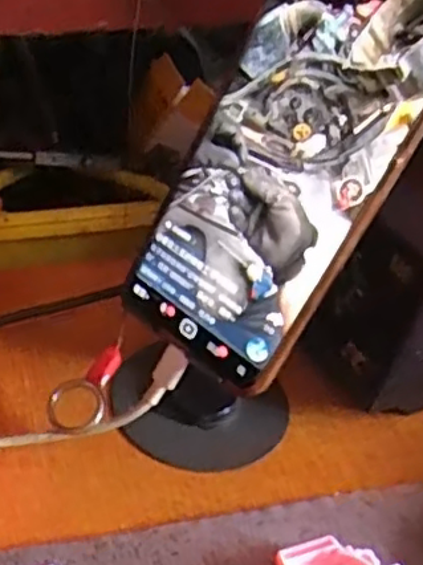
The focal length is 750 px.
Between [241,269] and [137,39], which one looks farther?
[137,39]

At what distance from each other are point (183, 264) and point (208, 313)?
2.3cm

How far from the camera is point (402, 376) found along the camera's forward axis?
1.111 ft

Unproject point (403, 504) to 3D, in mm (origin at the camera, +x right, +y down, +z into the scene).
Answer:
(80, 94, 321)

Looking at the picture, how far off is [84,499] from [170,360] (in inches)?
2.69

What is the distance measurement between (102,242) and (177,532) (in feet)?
0.670

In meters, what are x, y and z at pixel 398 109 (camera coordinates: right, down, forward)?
(0.060, -0.055, 0.262)

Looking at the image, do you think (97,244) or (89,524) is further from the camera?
(97,244)

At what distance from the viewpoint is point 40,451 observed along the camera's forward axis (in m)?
0.317

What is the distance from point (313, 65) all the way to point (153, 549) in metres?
0.188

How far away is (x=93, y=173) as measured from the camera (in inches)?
18.53

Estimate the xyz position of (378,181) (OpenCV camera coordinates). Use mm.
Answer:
(55, -33, 266)

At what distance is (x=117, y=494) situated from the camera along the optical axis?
309 millimetres

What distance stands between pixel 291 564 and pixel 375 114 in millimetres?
162

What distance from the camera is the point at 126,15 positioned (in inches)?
14.33

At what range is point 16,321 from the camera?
1.158ft

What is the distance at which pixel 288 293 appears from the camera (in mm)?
279

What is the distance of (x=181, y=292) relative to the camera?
0.304 meters

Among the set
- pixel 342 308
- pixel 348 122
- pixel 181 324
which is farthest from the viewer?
pixel 342 308

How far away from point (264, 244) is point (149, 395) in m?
0.078

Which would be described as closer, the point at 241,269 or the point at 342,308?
the point at 241,269

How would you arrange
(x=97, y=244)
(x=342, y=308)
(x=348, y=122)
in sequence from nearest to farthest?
(x=348, y=122) < (x=342, y=308) < (x=97, y=244)

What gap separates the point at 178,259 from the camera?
305 mm
